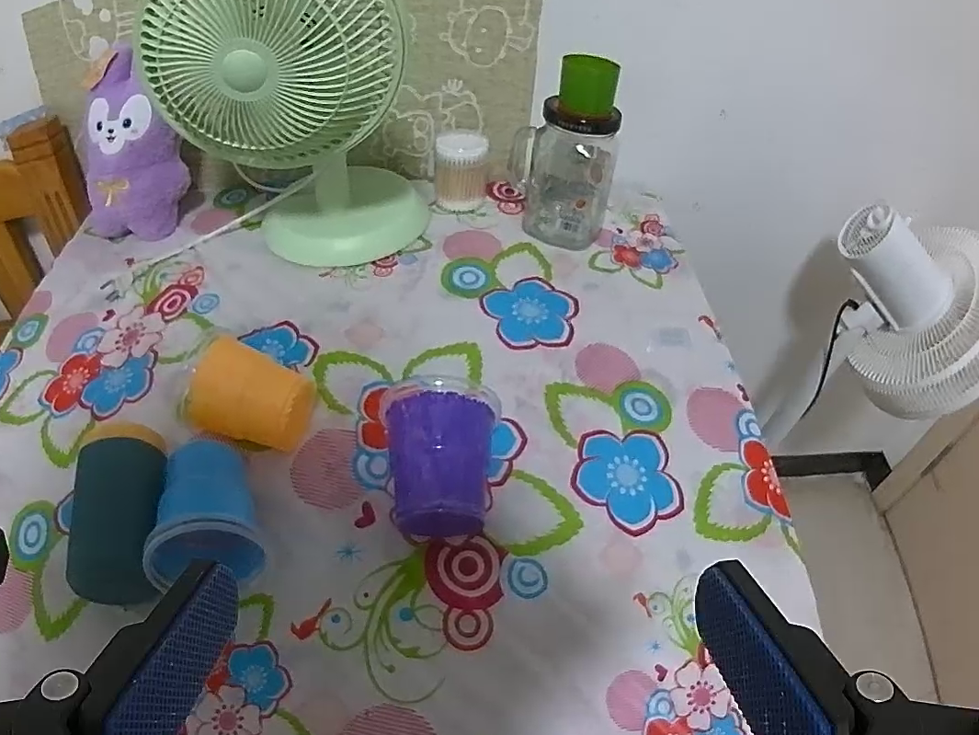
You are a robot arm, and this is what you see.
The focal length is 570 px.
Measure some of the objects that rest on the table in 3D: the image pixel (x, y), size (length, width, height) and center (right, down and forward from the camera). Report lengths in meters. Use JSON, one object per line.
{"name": "purple cup", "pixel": [439, 430], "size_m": [0.080, 0.066, 0.068], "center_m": [-0.028, 0.064, 0.334]}
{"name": "cotton swab container", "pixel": [235, 391], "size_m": [0.079, 0.049, 0.066], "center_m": [-0.156, 0.027, 0.357]}

